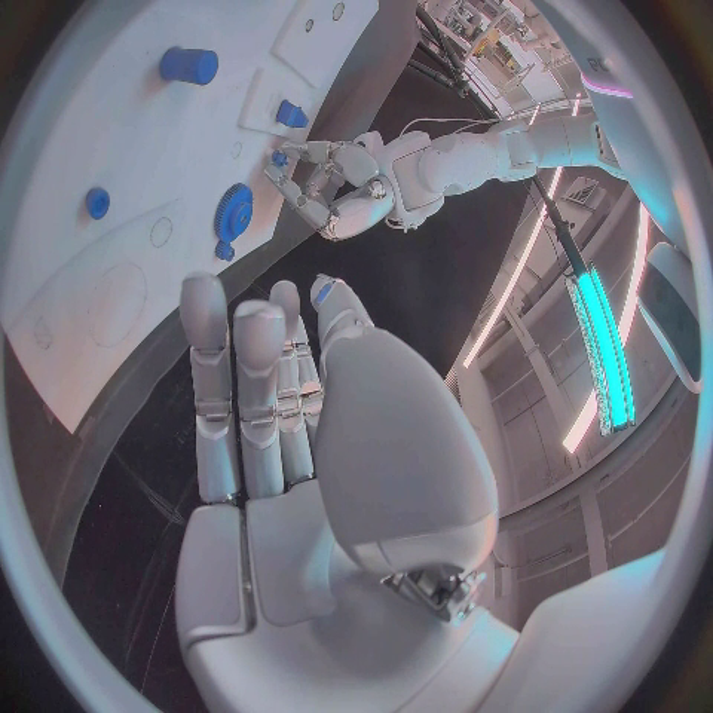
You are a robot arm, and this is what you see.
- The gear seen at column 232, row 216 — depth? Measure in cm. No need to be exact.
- ~19 centimetres
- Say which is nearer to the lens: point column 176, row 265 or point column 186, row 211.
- Point column 186, row 211
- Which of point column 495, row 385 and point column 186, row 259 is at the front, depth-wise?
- Point column 186, row 259
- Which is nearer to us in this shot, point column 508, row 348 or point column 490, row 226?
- Point column 490, row 226
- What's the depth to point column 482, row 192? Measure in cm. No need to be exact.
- ~74 centimetres
